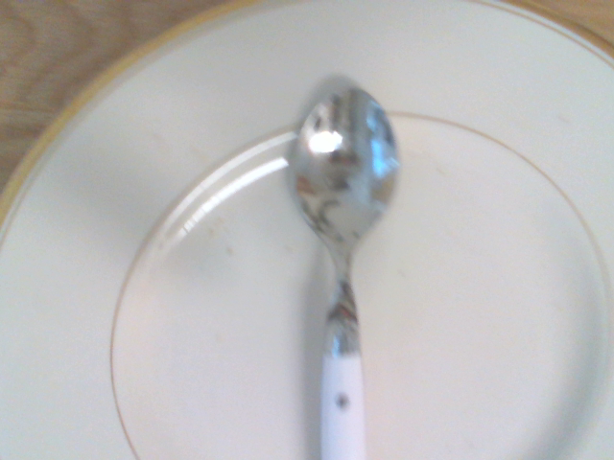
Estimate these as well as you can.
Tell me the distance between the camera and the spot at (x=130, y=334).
18.2 cm

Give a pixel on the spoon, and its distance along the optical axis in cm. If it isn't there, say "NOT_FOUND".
(x=344, y=212), 17.7 cm

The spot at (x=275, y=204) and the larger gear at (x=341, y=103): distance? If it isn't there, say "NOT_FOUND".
NOT_FOUND

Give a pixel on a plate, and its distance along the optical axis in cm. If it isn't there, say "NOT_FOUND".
(x=193, y=317), 18.3 cm

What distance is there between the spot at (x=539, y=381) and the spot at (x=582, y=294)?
3.2 cm

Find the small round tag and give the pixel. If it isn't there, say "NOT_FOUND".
NOT_FOUND

